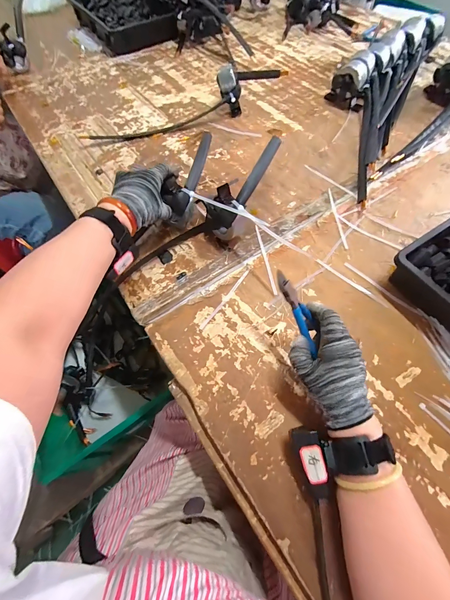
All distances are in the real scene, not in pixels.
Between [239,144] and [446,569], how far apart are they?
72.5cm

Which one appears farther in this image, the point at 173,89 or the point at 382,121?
the point at 173,89

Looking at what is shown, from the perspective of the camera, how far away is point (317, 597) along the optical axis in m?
0.284

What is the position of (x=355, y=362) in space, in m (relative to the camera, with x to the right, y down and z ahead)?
(0.151, 0.073, 0.313)

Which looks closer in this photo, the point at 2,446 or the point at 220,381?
the point at 2,446

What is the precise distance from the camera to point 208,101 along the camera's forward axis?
697 mm

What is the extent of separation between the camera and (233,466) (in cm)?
34.1

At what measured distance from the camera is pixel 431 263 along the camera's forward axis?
43.3cm

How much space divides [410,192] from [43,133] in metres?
0.834

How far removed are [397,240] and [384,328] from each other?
182mm

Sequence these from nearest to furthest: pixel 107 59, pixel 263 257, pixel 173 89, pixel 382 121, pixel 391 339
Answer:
1. pixel 391 339
2. pixel 263 257
3. pixel 382 121
4. pixel 173 89
5. pixel 107 59

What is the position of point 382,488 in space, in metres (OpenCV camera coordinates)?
(0.159, 0.190, 0.273)

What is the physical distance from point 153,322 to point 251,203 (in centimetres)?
29.7

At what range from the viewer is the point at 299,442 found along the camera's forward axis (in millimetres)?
317

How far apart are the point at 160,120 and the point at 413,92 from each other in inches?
25.56

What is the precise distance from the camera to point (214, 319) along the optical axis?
1.410 ft

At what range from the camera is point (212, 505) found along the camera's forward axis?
42.7cm

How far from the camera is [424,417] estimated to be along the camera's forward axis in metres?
0.358

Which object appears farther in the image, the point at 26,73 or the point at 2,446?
the point at 26,73

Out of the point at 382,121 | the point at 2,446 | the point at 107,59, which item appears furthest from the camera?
the point at 107,59

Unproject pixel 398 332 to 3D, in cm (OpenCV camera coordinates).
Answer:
(26.4, 5.0, 41.2)

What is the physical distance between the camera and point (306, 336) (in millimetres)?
338

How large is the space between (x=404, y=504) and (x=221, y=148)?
67.2 centimetres
